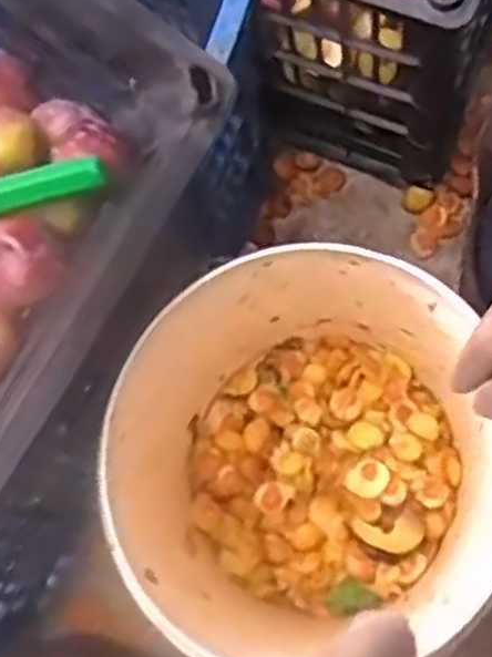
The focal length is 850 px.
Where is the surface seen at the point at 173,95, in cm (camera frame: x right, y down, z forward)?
(-4.0, -13.1, 47.3)

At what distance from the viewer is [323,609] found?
69.5 cm

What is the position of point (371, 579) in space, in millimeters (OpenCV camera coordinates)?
(100, 192, 684)

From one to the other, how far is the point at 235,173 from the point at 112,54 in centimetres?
26.7

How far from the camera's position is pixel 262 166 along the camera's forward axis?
831 millimetres

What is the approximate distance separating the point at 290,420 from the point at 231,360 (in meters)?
0.074

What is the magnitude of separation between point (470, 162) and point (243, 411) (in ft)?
1.096

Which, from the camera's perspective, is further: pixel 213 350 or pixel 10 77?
pixel 213 350

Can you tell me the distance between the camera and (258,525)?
0.735 m

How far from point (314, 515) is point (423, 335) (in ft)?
0.561

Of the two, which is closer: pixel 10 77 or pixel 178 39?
pixel 178 39

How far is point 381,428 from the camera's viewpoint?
28.03 inches

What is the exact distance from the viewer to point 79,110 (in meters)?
0.566

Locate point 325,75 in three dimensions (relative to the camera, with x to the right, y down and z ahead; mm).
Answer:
(69, -221, 723)

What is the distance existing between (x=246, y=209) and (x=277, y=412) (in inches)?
7.88

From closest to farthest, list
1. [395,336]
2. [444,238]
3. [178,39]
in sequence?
[178,39], [395,336], [444,238]

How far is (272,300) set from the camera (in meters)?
0.768

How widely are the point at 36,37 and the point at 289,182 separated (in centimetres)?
36.2

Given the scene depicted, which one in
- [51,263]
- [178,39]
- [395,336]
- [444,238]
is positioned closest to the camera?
[178,39]

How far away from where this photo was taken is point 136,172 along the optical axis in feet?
1.758

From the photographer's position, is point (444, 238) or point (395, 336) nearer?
point (395, 336)

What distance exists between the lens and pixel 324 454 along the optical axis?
2.410ft

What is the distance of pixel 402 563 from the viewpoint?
67.3cm
